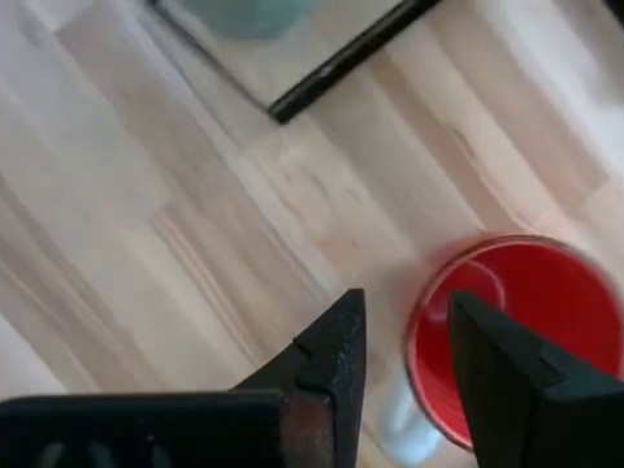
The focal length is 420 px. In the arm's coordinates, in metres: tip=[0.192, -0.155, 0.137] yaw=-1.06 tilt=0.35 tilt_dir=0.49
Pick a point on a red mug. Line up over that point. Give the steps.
Red mug: pixel (528, 274)
Where the gripper would land: (386, 263)
Error right in the image ~ 0.077 m
Error up in the image ~ -0.004 m
Image right, in the arm's axes = (cos(yaw), sin(yaw)) = (cos(-1.06), sin(-1.06)) = (0.489, -0.872)
Image up, in the arm's axes = (-sin(yaw), cos(yaw)) = (0.872, 0.489)
Move = error right * image right + error up * image up = 0.077 * (0.489, -0.872) + (-0.004) * (0.872, 0.489) = (0.034, -0.069) m
Goal = tip + move = (0.192, -0.155) + (0.034, -0.069) = (0.226, -0.224) m
Length of the move = sqrt(0.034**2 + (-0.069)**2) = 0.077 m
Already lined up (within 0.02 m)? 0.077 >= 0.02, so no
